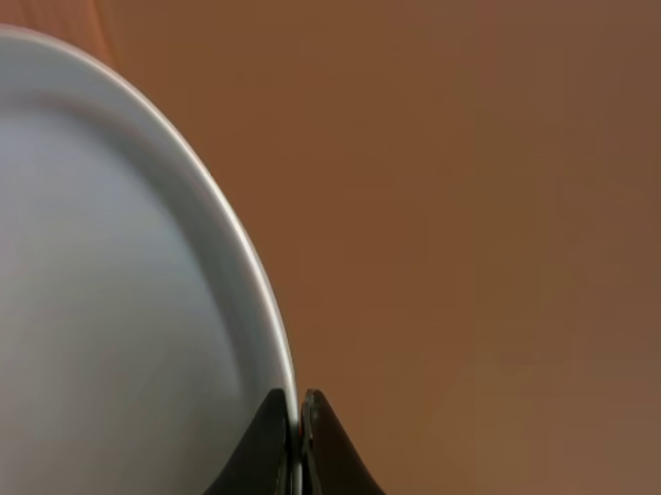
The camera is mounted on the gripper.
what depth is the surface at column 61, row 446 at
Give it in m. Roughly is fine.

0.13 m.

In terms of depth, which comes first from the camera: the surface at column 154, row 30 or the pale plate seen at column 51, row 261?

That's the pale plate seen at column 51, row 261.

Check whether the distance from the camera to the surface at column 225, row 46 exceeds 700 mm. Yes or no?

No.

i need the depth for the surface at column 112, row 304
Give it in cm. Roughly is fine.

Estimated at 12 cm.

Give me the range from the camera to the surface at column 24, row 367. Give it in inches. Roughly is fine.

The camera is 5 in from the surface at column 24, row 367.

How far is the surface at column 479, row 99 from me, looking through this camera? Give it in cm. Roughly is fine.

39 cm, roughly.

